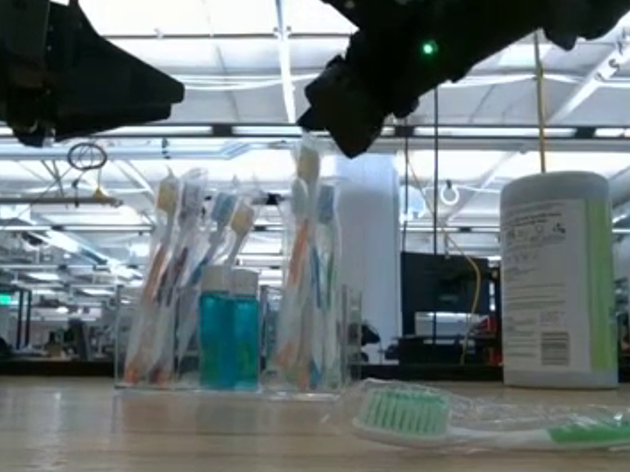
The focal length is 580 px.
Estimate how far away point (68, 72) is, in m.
0.30
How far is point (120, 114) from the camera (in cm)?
38.1
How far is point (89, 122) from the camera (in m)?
0.38
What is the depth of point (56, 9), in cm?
29.5
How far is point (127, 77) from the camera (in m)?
0.33
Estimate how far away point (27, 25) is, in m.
0.26
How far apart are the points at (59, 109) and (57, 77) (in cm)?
2.3
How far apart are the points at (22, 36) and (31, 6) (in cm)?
1.4
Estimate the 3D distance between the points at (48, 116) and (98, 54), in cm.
7.3
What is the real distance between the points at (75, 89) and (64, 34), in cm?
2.8
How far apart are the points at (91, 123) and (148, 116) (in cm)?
3.6
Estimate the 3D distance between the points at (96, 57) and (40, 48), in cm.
6.9
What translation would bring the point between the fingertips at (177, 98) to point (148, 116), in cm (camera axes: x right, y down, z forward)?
-2.2, 0.8, 1.3
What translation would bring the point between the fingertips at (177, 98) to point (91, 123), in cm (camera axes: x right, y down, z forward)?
-5.6, 1.5, 0.4
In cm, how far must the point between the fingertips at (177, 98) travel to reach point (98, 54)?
6.0
